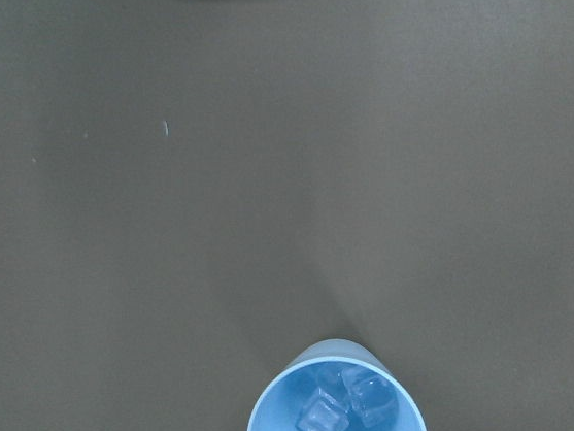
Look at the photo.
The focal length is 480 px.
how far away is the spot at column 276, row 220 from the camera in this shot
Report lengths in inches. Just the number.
11.2
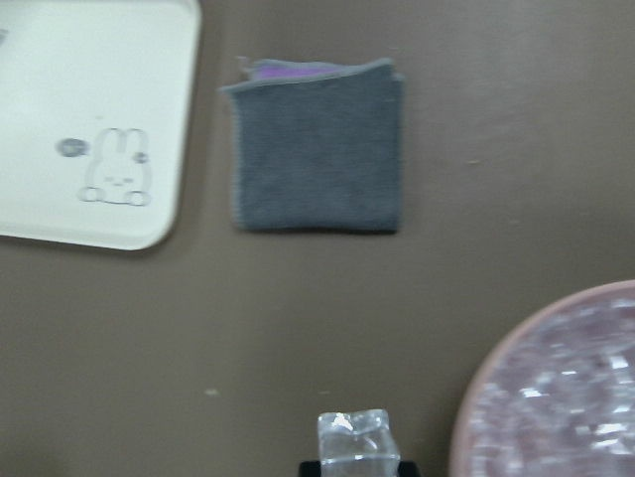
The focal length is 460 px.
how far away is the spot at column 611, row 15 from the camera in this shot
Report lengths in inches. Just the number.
12.8
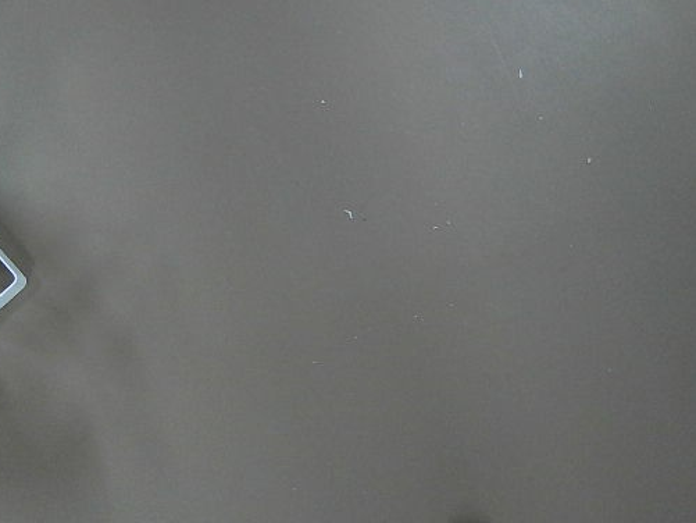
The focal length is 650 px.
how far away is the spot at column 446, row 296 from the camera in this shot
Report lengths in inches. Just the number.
17.4
